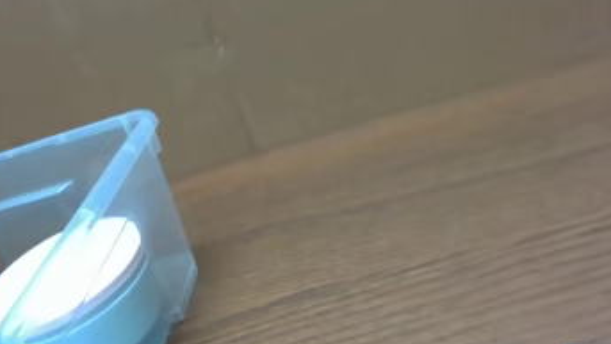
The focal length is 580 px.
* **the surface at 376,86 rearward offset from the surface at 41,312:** 0.356 meters
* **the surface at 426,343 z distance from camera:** 0.335 meters
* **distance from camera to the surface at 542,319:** 0.326 meters
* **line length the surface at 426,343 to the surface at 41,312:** 0.208 meters
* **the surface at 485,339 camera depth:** 0.326 meters
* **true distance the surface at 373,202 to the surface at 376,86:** 0.172 meters
